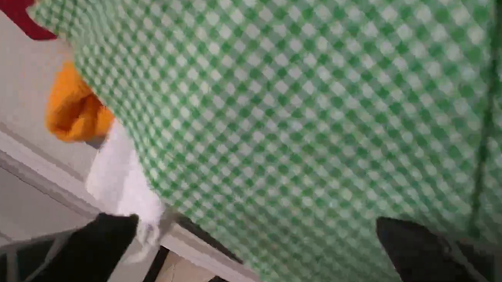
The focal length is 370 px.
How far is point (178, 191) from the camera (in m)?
0.155
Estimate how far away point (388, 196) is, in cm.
13.0
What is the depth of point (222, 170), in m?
0.143
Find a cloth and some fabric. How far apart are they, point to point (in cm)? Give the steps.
Cloth: pixel (454, 9), depth ~ 8.8 cm
Fabric: pixel (75, 115), depth ~ 20.5 cm
Difference in the image plane ~ 15.2 cm
Depth difference = 20.5 - 8.8 = 11.7 cm
Distance = sqrt(difference in the image plane**2 + depth difference**2) = sqrt(15.2**2 + 11.7**2) = 19.2 cm
